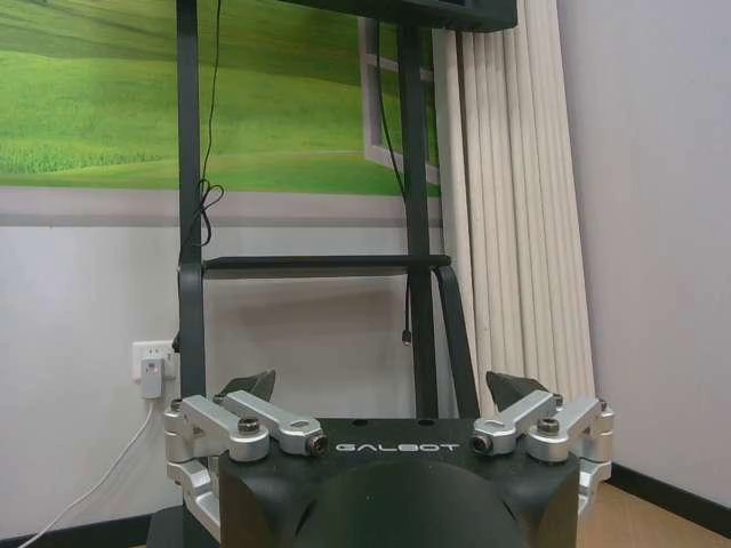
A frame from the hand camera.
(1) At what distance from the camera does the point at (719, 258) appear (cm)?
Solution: I'd say 90.0 centimetres.
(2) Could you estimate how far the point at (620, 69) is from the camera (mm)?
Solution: Close to 1082 millimetres.
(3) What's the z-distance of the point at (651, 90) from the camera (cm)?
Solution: The point at (651, 90) sits about 101.5 centimetres away.
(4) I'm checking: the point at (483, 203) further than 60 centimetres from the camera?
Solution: yes
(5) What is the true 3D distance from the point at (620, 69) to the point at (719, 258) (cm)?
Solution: Looks like 51.6 centimetres.
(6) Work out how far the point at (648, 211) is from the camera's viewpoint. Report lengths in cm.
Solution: About 103.6 centimetres from the camera.
